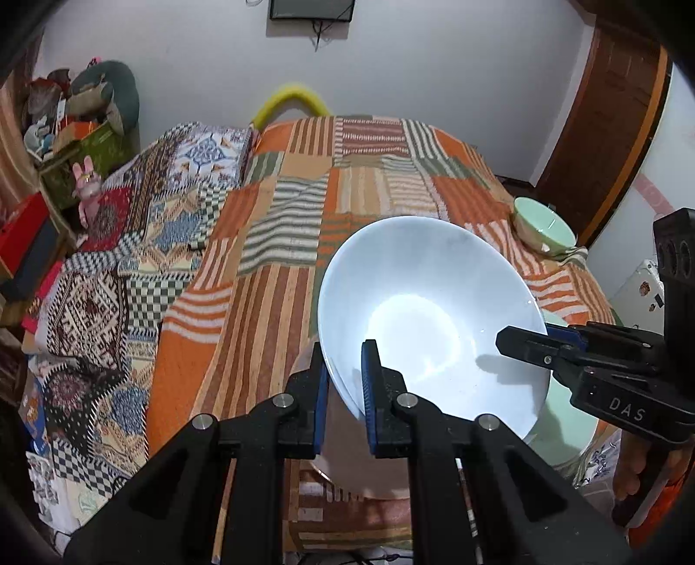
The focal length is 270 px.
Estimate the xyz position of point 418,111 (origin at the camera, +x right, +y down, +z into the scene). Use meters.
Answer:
(0.431, -1.047, 1.377)

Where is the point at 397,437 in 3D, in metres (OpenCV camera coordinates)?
(0.014, 0.044, 0.066)

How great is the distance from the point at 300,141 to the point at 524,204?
0.567 meters

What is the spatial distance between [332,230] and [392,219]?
240mm

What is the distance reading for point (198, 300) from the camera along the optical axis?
0.346m

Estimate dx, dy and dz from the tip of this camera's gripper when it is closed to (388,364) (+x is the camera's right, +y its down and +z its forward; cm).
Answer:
(2.3, 1.3, 1.6)

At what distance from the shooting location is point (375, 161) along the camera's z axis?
58.5cm

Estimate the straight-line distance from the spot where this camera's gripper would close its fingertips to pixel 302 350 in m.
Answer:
0.136

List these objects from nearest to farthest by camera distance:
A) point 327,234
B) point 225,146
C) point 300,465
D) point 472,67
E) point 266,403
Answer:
point 266,403 → point 300,465 → point 327,234 → point 225,146 → point 472,67

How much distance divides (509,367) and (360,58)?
1.541 meters

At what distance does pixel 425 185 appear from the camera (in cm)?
49.9

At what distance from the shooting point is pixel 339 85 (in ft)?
3.852

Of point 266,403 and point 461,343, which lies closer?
point 266,403

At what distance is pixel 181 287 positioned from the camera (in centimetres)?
42.6

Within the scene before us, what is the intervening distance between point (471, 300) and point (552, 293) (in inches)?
10.51

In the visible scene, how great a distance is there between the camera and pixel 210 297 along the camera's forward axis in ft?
1.139

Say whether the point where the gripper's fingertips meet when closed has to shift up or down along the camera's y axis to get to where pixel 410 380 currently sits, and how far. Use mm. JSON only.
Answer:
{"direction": "down", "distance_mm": 23}

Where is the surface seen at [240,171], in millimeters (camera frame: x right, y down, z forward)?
(-269, -274, 589)

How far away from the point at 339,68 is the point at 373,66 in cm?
19.4

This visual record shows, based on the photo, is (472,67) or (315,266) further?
(472,67)

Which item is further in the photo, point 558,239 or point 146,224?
point 146,224

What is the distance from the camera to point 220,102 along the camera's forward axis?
1068mm

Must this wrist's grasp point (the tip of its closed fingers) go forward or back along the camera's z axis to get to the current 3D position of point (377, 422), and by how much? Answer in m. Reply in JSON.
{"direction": "back", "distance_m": 0.059}

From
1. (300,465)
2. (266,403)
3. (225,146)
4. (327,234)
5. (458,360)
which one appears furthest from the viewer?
(225,146)

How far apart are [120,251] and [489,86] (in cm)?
207.4

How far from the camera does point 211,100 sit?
104.2 cm

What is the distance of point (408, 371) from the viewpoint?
147 millimetres
